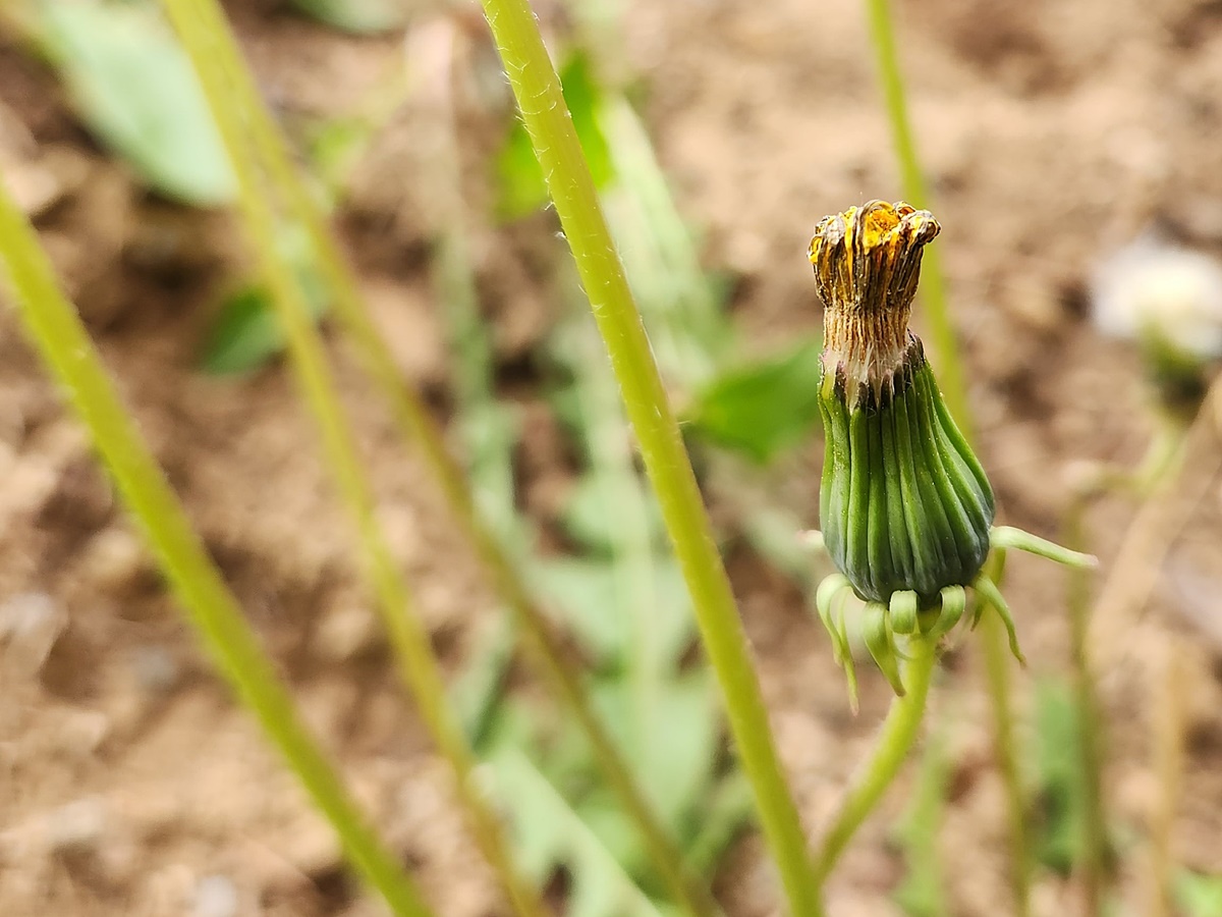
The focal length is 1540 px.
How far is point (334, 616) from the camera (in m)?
0.199
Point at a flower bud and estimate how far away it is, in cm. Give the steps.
Position in the image: (891, 421)
Opposite edges: (857, 208), (921, 607)
Span in the image = sqrt((921 - 857)^2 + (607 - 208)^2) = 404 px
Physical span ≈ 2.4 cm
Depth = focal length * physical span / span in the image = 1540 * 2.4 / 404 = 9.1 cm
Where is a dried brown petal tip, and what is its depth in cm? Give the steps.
Position in the image: (868, 288)
Opposite edges: (850, 401), (880, 201)
Span in the image = sqrt((880 - 850)^2 + (401 - 201)^2) = 202 px
Physical span ≈ 1.2 cm
Depth = focal length * physical span / span in the image = 1540 * 1.2 / 202 = 9.1 cm
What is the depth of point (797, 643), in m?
0.209
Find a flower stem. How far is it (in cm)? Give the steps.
Position in the image: (881, 757)
Opposite edges: (820, 884), (935, 647)
Span in the image = sqrt((935 - 820)^2 + (884 - 647)^2) = 263 px
Physical span ≈ 1.7 cm
Depth = focal length * physical span / span in the image = 1540 * 1.7 / 263 = 10.0 cm
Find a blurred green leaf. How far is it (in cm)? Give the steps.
Position in the image: (521, 155)
Opposite edges: (501, 218), (597, 82)
Span in the image = sqrt((597 - 501)^2 + (218 - 82)^2) = 166 px
Physical span ≈ 2.0 cm
Depth = focal length * physical span / span in the image = 1540 * 2.0 / 166 = 18.6 cm
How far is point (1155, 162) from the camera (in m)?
0.246
